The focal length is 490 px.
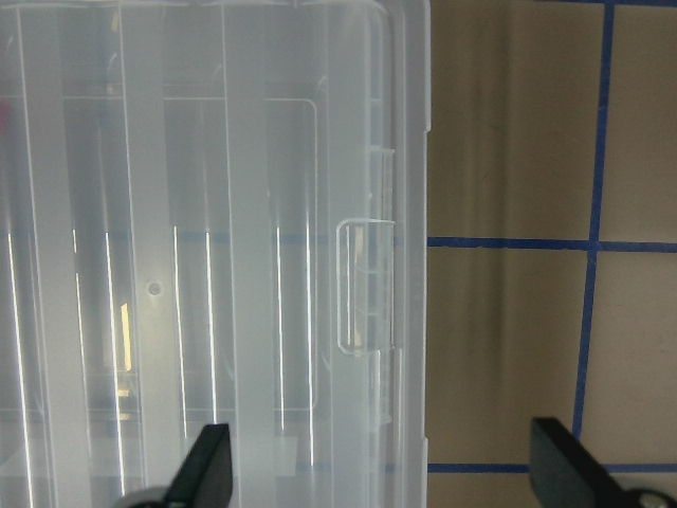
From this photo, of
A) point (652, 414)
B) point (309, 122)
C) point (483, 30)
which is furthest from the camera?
point (652, 414)

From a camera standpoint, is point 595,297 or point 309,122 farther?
point 595,297

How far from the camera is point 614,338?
506mm

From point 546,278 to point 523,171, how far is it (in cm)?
11.0

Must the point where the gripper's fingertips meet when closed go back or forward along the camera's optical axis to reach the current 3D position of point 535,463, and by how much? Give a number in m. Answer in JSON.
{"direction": "back", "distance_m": 0.019}

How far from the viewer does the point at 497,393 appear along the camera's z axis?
1.670 ft

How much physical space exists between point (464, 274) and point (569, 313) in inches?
4.57

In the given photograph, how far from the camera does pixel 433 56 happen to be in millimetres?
468

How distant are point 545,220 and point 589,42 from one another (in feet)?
0.572

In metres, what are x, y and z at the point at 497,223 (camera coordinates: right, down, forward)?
(0.156, -0.030, 0.489)

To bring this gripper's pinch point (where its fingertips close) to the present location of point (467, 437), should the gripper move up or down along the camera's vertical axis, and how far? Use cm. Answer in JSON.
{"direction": "down", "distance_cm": 13.4}

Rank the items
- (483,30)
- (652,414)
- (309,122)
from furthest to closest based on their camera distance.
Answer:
(652,414) > (483,30) > (309,122)

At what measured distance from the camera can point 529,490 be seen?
523 millimetres

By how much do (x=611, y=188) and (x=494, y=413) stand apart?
0.840ft

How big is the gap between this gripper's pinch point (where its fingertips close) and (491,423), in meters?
0.400

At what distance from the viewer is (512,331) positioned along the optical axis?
502 mm

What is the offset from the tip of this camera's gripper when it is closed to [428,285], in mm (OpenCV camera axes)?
(77, -26, 334)

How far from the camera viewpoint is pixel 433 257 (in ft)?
1.610

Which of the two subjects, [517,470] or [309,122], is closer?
[309,122]

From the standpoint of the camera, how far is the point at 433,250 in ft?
1.606

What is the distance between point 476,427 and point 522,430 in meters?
0.048

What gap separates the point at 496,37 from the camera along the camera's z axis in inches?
18.42

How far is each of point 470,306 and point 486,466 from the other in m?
0.174

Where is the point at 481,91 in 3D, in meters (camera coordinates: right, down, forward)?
(0.136, -0.156, 0.473)

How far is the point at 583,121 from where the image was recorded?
47.9 centimetres

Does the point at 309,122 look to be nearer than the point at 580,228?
Yes

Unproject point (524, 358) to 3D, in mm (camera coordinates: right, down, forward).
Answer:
(188, 107, 506)
